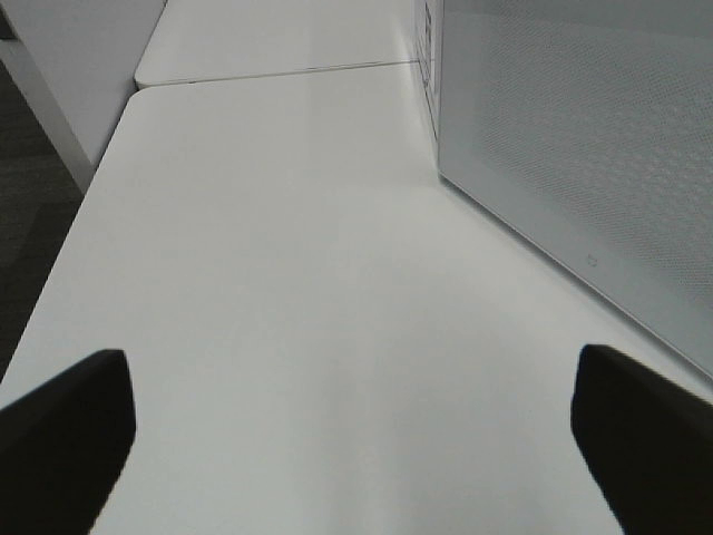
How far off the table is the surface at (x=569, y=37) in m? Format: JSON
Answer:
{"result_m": 0.184}
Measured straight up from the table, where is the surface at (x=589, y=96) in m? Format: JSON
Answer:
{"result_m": 0.155}
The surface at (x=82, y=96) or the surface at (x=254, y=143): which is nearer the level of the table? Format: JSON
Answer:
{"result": "surface at (x=254, y=143)"}
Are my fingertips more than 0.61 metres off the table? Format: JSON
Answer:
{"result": false}
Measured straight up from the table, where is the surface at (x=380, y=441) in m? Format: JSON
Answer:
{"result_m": 0.000}
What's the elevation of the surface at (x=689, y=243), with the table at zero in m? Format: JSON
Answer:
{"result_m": 0.096}
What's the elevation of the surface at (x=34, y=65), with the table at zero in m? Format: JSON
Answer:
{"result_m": 0.115}
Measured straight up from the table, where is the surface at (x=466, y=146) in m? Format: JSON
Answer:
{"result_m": 0.055}
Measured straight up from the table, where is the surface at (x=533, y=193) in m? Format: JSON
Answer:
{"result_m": 0.055}
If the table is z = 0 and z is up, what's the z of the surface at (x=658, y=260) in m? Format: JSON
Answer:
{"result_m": 0.070}
